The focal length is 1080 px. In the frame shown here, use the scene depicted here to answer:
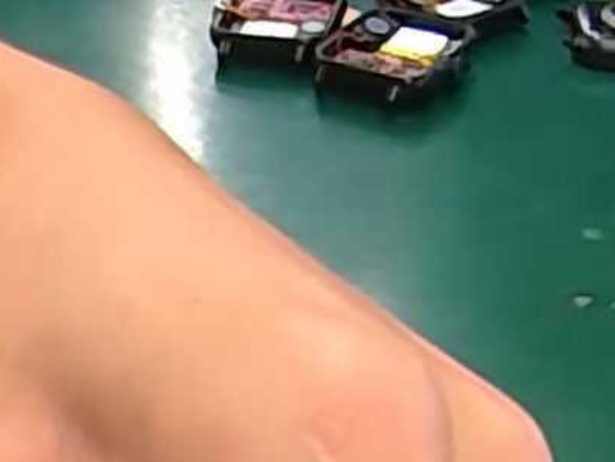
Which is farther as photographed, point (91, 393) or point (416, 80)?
point (416, 80)

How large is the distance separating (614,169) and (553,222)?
0.032 meters

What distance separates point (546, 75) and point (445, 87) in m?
0.039

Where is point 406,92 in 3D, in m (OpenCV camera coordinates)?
(0.027, -0.038, 0.295)

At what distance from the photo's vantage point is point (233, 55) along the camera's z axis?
1.055ft

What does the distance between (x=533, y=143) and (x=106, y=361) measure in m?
0.188

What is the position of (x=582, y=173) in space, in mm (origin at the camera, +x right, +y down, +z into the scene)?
(70, -15, 273)

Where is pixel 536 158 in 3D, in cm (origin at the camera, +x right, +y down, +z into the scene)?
(6.0, -1.9, 28.0)

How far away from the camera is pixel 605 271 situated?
24.1 cm

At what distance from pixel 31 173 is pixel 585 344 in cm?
12.5

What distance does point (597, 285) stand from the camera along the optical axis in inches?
9.30

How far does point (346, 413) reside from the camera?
0.342 ft

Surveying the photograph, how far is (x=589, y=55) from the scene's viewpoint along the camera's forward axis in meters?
0.322

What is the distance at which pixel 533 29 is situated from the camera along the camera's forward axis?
0.340 meters

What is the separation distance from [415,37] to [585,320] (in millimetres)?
121

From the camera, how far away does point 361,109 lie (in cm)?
30.2

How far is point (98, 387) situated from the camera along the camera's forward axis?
12.2 centimetres

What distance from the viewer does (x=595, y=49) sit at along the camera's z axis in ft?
1.055
